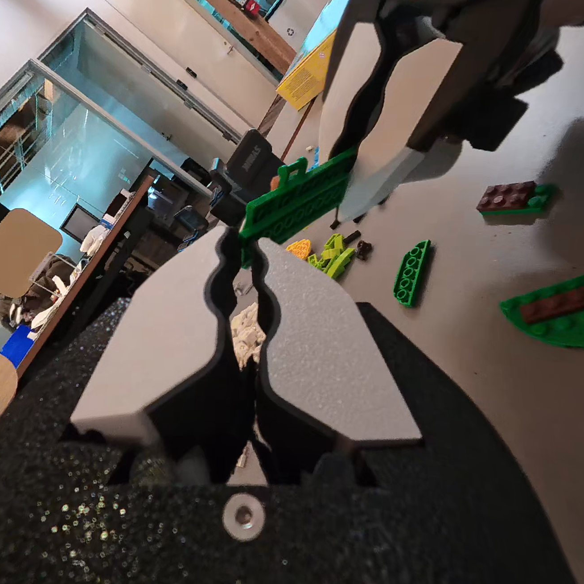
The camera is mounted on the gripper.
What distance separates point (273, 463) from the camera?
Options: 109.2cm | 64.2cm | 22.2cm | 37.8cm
22.2cm
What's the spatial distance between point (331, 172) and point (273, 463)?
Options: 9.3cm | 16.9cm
16.9cm
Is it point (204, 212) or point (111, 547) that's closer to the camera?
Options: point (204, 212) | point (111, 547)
point (111, 547)
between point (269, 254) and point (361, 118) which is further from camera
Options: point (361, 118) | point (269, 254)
point (361, 118)
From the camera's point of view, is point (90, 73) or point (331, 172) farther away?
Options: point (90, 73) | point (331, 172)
point (90, 73)
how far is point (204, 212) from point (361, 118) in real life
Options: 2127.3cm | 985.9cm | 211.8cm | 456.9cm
456.9cm
